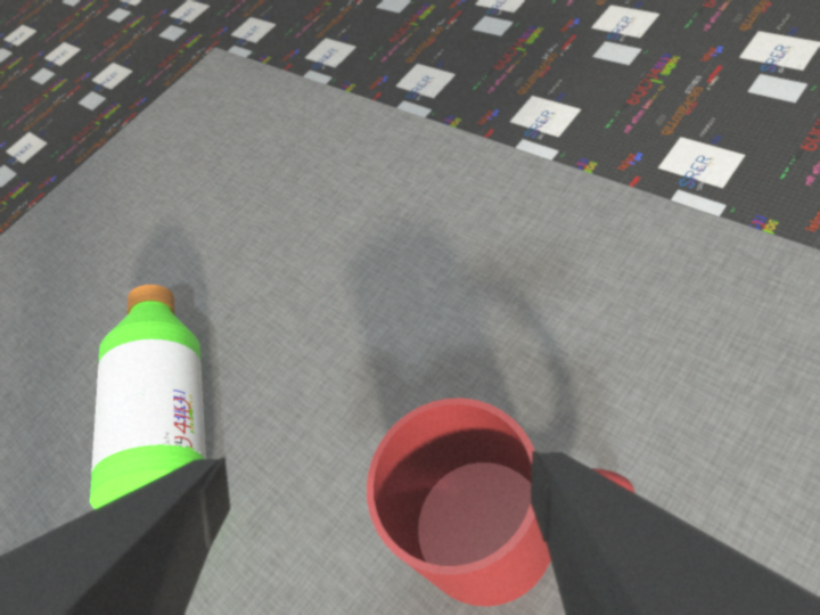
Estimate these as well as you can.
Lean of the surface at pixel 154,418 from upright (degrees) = 53
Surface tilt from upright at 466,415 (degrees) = 0
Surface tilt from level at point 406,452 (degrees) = 90
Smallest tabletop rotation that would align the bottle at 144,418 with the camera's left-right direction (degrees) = 75
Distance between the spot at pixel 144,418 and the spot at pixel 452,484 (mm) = 172
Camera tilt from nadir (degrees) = 37
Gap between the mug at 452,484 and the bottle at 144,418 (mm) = 118
